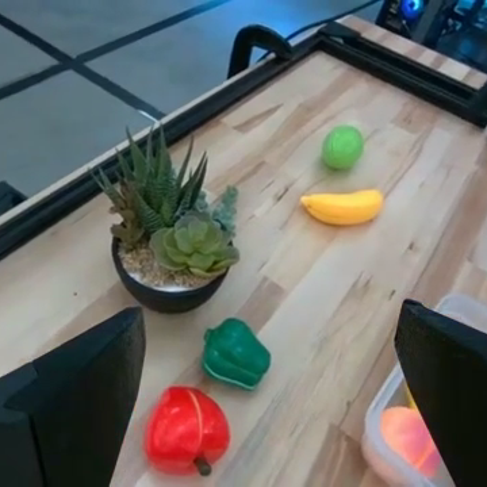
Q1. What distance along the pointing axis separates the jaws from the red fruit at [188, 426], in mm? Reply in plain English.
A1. The remaining forward travel before the fingers are even with the red fruit at [188, 426] is 134 millimetres.

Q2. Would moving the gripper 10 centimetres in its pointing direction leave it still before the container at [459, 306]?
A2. yes

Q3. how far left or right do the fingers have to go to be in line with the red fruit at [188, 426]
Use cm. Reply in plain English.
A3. Laterally, the red fruit at [188, 426] lies away from the gripper tips by 3.6 centimetres to the left.

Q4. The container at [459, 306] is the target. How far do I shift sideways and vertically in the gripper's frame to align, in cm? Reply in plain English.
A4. The sideways and vertical offset from the gripper's axis to the container at [459, 306] is 18.5 centimetres to the right and 11.7 centimetres down.

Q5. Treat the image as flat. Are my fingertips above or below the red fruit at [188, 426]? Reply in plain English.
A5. The fingertips appear above the red fruit at [188, 426] in the image.

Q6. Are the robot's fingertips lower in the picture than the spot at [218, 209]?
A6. Yes.

